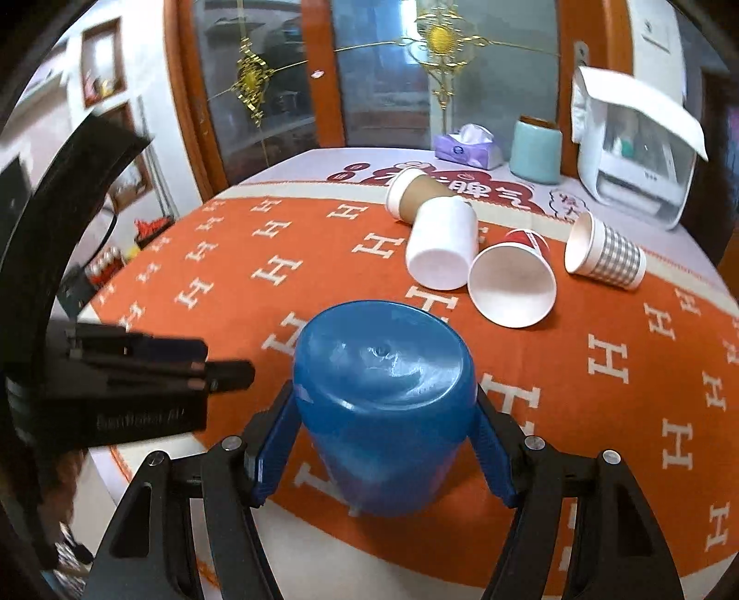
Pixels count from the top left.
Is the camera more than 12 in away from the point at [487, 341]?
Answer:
Nope.
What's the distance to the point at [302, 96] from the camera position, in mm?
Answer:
Around 722 mm.
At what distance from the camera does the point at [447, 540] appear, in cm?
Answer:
Around 11.9 cm.
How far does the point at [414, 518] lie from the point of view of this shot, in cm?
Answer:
Around 13.1 cm.
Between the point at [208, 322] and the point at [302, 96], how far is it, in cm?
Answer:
Around 89.8 cm.
